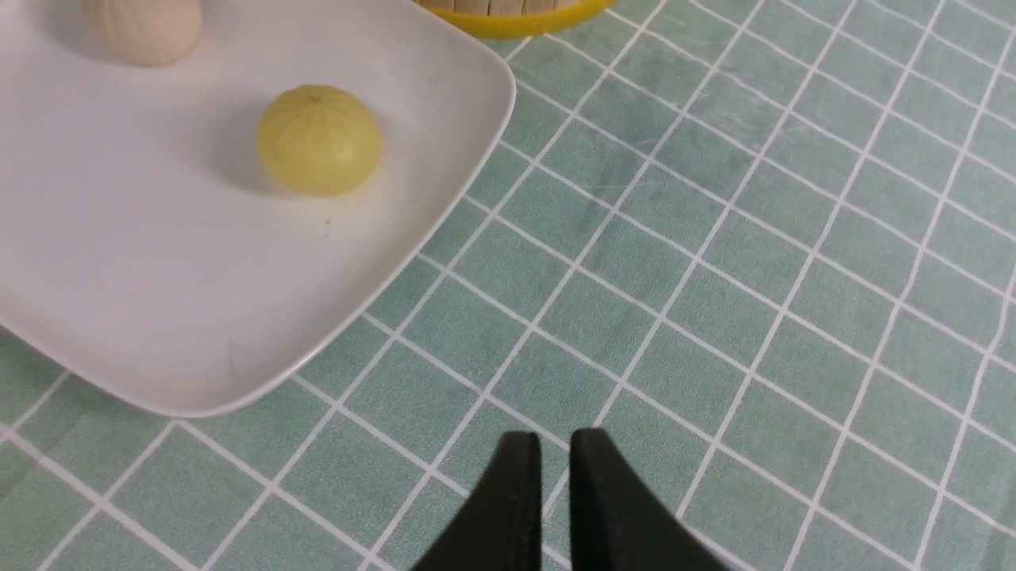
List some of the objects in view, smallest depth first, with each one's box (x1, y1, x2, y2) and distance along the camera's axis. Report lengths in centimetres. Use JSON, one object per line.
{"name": "yellow round vegetable", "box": [256, 85, 383, 195], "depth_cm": 31.0}
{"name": "white tray", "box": [0, 0, 515, 417], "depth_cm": 32.8}

